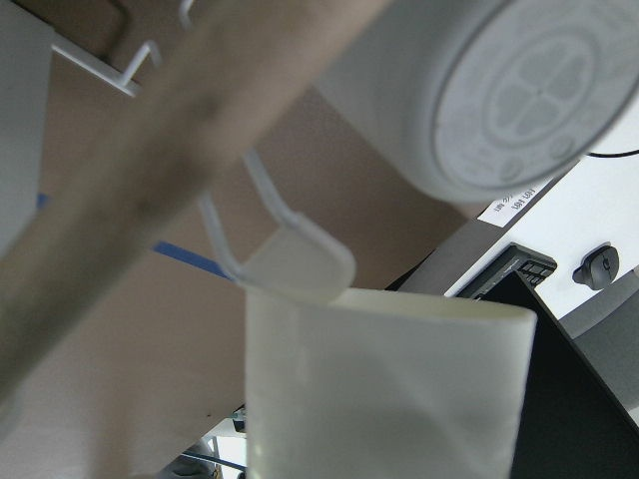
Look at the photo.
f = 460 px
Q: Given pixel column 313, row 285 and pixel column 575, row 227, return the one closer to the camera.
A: Pixel column 313, row 285.
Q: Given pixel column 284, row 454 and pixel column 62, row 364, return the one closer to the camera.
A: Pixel column 284, row 454.
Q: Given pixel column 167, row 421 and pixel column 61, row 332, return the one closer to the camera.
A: Pixel column 61, row 332.
